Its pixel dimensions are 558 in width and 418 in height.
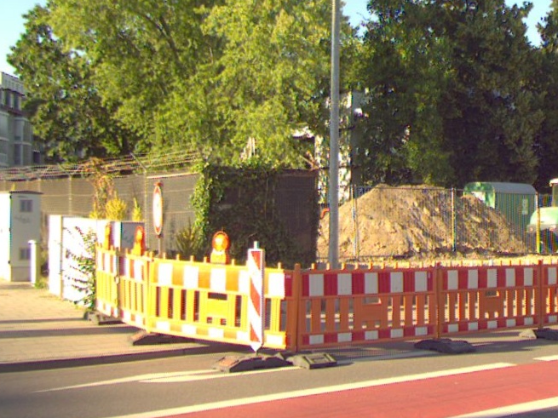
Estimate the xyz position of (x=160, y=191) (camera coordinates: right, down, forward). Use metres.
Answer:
(-2.33, -0.33, 17.34)

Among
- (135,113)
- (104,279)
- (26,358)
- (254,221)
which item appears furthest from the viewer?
(135,113)

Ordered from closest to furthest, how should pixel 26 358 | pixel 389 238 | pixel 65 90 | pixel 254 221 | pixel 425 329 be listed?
1. pixel 26 358
2. pixel 425 329
3. pixel 254 221
4. pixel 389 238
5. pixel 65 90

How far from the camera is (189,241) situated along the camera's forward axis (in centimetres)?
1330

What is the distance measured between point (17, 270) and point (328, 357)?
1068 cm

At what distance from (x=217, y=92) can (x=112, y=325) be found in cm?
3091

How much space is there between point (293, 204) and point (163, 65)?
28635 millimetres

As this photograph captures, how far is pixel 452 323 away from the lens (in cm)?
1112

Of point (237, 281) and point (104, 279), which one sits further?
point (104, 279)

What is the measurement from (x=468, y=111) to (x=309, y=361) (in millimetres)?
44021

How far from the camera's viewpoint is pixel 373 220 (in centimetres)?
2403

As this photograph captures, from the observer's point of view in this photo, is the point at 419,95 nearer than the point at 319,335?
No

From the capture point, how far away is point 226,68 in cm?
3760

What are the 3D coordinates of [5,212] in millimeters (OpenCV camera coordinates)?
(-5704, 76, 18601)

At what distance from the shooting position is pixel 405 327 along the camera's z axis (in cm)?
1069

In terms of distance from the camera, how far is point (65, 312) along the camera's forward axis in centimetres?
1329

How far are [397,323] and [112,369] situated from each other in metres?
4.83

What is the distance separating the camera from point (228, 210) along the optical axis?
630 inches

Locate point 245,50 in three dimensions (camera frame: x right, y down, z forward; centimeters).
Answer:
(-143, -703, 3956)

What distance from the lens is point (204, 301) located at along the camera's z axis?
13.5 meters

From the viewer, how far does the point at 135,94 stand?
4391cm

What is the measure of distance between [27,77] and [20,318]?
4302 centimetres

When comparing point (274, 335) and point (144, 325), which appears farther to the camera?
point (144, 325)
